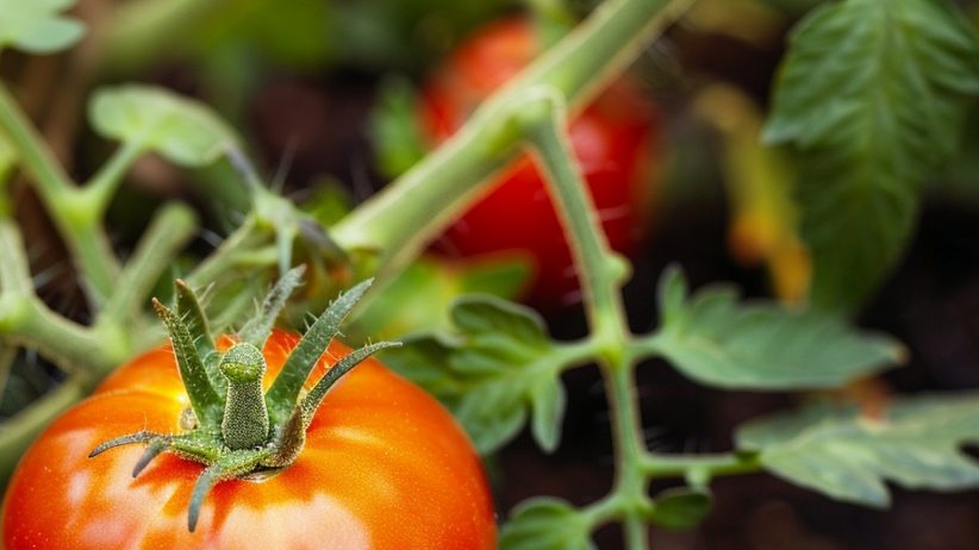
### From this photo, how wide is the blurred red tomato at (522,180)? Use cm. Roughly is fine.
Somewhere near 6 cm.

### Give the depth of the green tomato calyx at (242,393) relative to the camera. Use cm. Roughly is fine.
It's 27 cm away.

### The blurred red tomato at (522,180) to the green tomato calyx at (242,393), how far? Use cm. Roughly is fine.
Best guess: 21 cm.

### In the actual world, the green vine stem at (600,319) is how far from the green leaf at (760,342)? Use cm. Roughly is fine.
roughly 3 cm

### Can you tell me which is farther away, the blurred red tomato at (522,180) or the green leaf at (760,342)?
The blurred red tomato is more distant.

